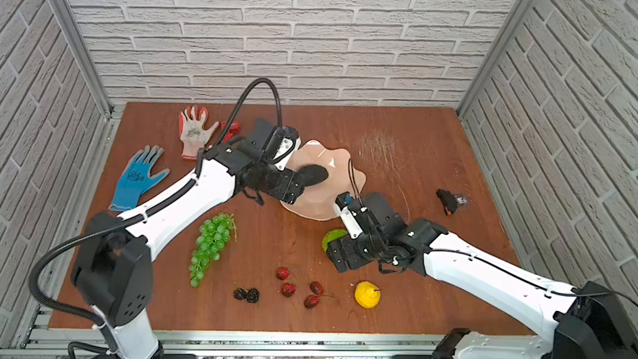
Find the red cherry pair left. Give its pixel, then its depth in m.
(282, 273), 0.871 m
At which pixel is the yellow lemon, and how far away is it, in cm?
(367, 295), 81.8 cm
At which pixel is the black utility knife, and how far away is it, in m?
(450, 201), 1.015 m
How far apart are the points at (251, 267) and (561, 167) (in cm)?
76.1
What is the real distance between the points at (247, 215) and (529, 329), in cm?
63.0
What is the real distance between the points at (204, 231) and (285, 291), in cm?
23.8
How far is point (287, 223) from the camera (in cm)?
98.4
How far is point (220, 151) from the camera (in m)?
0.619
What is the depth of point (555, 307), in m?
0.445
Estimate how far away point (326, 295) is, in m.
0.863
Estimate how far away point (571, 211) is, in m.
0.834
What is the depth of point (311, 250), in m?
0.931
